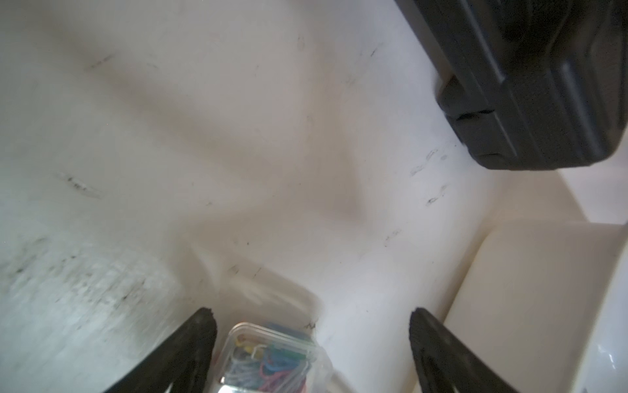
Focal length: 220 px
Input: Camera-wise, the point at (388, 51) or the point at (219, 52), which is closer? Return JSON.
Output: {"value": "point at (219, 52)"}
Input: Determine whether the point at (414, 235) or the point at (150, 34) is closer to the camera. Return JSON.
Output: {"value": "point at (150, 34)"}
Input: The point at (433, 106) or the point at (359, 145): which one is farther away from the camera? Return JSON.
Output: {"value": "point at (433, 106)"}
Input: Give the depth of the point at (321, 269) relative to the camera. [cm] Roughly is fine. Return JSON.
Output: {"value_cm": 12}
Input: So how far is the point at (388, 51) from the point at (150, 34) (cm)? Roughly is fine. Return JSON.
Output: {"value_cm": 12}
